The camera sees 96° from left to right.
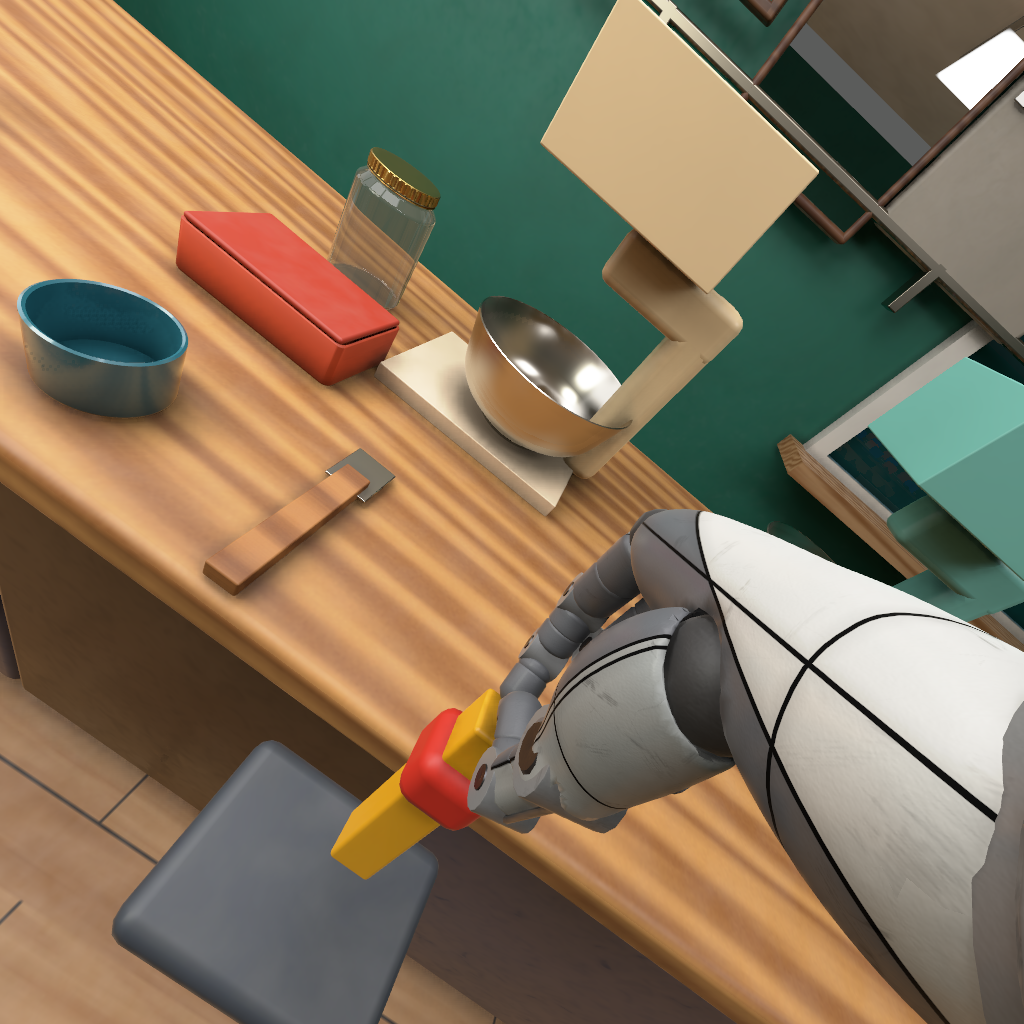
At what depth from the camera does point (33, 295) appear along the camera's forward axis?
1.111 feet

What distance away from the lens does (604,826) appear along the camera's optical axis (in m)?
0.106

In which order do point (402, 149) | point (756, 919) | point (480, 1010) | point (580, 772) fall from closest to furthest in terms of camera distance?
1. point (580, 772)
2. point (756, 919)
3. point (480, 1010)
4. point (402, 149)

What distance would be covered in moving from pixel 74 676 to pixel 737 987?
3.198 ft

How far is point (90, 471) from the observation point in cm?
34.1

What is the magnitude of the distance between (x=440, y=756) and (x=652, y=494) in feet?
2.575

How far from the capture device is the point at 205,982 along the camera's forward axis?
0.686 feet

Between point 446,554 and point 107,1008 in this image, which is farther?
point 107,1008

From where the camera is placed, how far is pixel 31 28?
2.168 ft

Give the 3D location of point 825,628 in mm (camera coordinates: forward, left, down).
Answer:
(62, -43, 16)

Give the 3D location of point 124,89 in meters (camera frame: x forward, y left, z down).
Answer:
(0.702, 0.595, -0.649)

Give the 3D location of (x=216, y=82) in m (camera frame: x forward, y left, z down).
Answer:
(2.163, 1.398, -2.032)

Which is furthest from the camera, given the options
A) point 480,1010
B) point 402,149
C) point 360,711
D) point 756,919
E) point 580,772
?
point 402,149

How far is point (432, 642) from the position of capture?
41.5 cm

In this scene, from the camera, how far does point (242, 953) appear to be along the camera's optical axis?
219 mm

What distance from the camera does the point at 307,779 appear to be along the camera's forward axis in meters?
0.275

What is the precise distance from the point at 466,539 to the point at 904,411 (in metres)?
0.576

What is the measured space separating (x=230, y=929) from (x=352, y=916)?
0.195 ft

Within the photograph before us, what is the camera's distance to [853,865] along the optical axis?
4.8 centimetres

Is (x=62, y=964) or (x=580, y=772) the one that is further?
(x=62, y=964)

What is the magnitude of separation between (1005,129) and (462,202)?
186.6cm

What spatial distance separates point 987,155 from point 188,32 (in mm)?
3220
